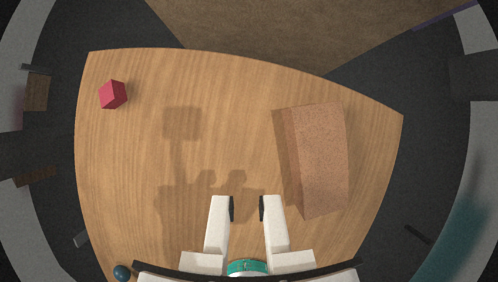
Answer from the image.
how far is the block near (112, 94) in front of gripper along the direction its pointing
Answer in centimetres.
Approx. 8.7 centimetres.
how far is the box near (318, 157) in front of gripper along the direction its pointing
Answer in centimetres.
Approx. 4.3 centimetres.
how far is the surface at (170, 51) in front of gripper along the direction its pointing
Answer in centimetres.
Approx. 13.6 centimetres.
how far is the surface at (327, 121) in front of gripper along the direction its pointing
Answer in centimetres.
Approx. 5.7 centimetres.
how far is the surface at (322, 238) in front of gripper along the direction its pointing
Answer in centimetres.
Approx. 2.6 centimetres.
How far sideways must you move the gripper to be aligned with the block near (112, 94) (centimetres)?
Left by 17.1 centimetres.
